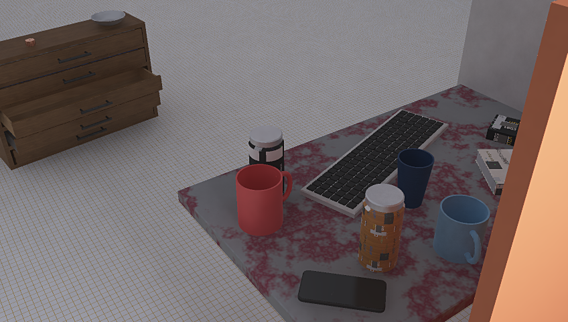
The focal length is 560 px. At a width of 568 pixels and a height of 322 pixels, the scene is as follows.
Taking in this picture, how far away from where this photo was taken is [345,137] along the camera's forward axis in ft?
4.412

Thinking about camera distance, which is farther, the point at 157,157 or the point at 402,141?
the point at 157,157

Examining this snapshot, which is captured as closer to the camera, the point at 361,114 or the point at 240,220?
the point at 240,220

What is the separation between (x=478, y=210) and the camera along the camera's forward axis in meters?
1.000

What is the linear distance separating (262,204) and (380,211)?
0.223m

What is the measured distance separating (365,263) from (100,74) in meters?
1.767

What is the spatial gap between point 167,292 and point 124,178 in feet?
2.196

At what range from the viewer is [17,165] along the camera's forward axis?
2314mm

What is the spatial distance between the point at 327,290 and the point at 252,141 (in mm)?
313

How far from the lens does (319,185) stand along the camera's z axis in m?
1.157

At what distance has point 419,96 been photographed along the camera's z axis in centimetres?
284.2

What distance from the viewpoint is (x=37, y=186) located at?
220.9 cm

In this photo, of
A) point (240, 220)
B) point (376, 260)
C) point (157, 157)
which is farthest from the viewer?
point (157, 157)

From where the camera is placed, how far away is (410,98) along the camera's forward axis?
282.4 centimetres

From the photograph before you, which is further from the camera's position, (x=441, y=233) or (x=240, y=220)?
(x=240, y=220)

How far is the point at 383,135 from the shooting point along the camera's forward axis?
4.327 feet

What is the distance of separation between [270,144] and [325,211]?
6.98 inches

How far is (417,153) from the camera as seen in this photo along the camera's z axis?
1.108 metres

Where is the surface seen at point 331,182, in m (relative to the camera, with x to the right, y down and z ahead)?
(0.098, 0.045, 1.161)

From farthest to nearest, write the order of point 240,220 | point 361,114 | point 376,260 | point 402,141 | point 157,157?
point 361,114, point 157,157, point 402,141, point 240,220, point 376,260

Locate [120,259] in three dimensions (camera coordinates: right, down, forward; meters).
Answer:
(-0.541, 0.326, 1.865)

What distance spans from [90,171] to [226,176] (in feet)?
4.175

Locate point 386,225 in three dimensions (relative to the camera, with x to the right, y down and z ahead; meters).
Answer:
(0.165, 0.104, 0.905)
